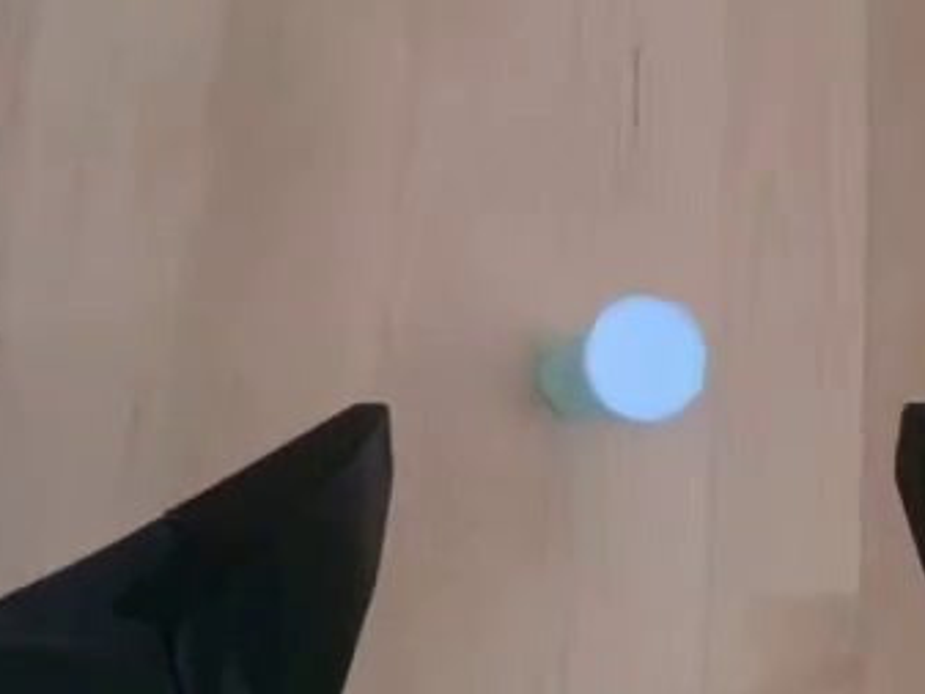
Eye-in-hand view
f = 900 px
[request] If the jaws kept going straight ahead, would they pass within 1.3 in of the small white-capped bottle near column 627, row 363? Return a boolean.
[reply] True
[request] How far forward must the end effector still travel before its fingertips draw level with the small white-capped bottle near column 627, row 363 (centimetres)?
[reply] 7.4 cm
